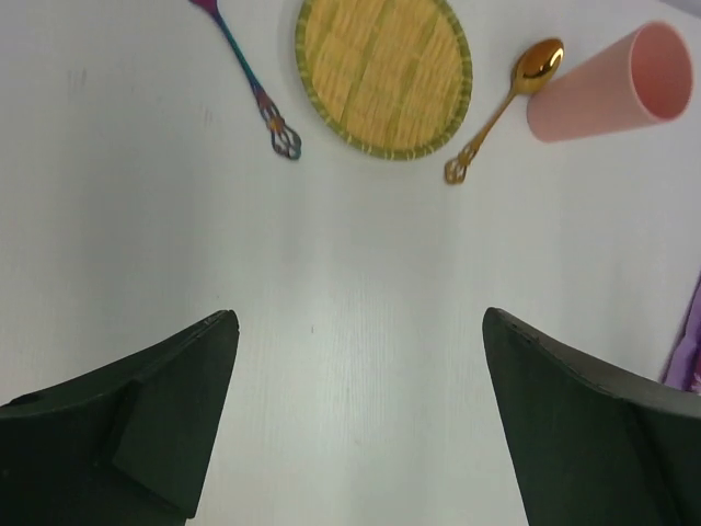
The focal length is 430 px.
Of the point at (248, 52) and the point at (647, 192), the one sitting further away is the point at (647, 192).
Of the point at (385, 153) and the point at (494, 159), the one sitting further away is the point at (494, 159).
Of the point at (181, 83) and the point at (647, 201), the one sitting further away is the point at (647, 201).
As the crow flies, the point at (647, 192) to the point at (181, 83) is 57cm.
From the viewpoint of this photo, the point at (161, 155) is 33cm away.
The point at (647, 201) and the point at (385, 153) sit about 39cm from each other.
